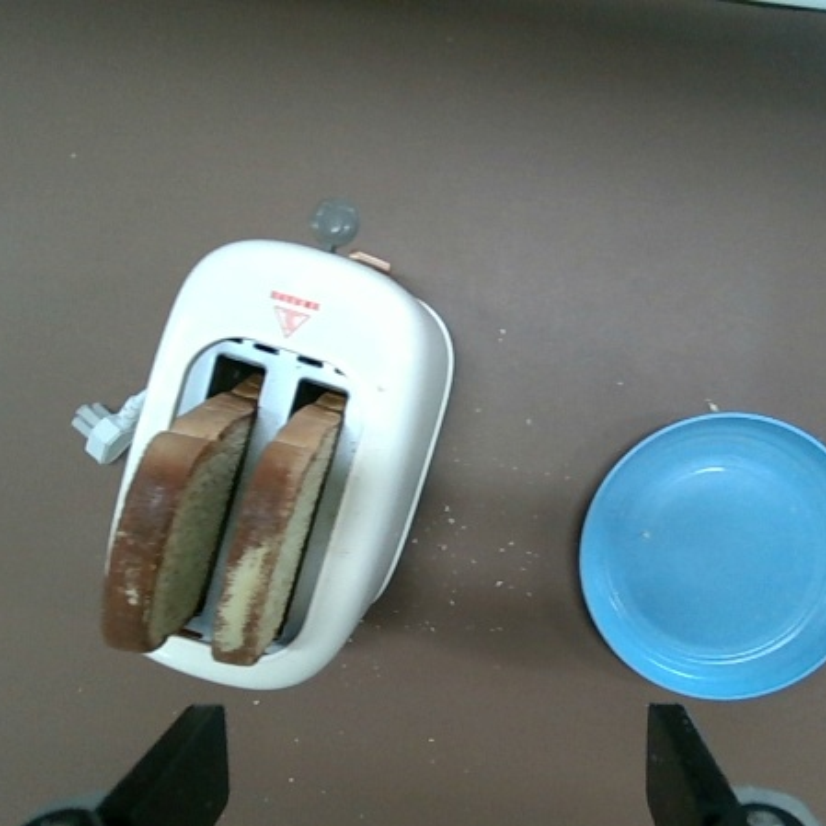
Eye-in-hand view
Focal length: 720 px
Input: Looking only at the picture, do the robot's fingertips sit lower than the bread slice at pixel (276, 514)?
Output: Yes.
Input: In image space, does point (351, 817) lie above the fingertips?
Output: No.
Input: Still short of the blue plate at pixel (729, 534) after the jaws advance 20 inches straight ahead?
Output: No.
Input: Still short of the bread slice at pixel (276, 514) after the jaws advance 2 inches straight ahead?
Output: Yes.
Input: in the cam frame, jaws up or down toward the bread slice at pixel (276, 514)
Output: Up.
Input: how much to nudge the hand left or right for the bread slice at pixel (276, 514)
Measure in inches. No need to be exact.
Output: Left 3 inches.
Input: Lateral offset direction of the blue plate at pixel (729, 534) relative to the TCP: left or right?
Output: Right.
